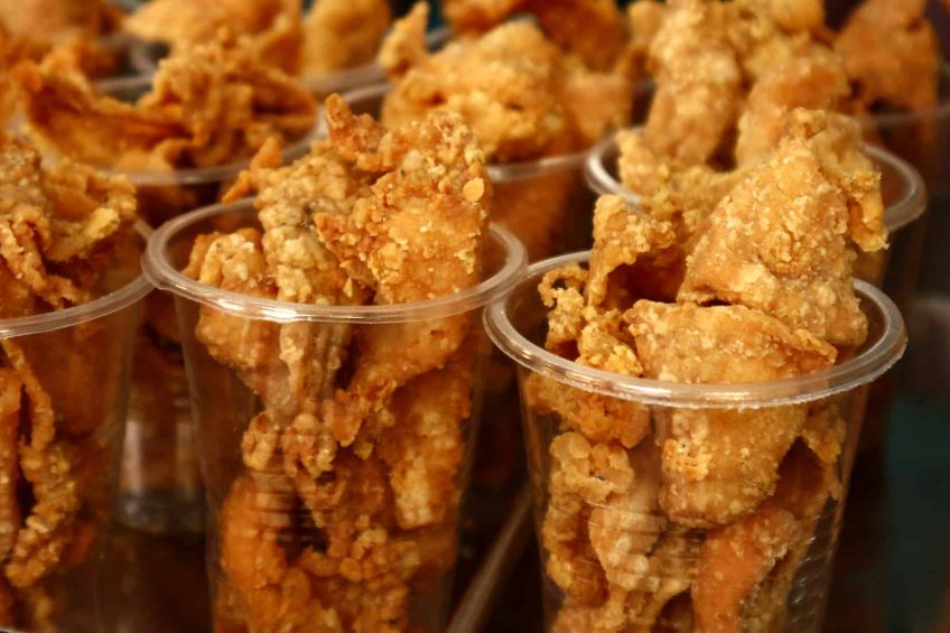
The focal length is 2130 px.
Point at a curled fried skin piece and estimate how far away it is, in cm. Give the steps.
Pixel: (407, 244)
Opposite edges: (351, 440), (430, 113)
Span in the image = √((430 - 351)² + (440 - 113)²) = 336 px
Physical span ≈ 8.1 cm
Distance from the camera = focal length · physical span / span in the image = 2130 · 8.1 / 336 = 51.3 cm
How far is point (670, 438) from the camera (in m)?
0.484
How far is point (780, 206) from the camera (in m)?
0.499
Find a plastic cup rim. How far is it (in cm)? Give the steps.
Pixel: (701, 392)
Opposite edges: (499, 347), (887, 368)
Span in the image = √((887 - 499)² + (368 - 347)²) = 389 px
Physical span ≈ 8.8 cm
Distance from the camera = focal length · physical span / span in the image = 2130 · 8.8 / 389 = 48.2 cm
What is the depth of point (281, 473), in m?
0.517
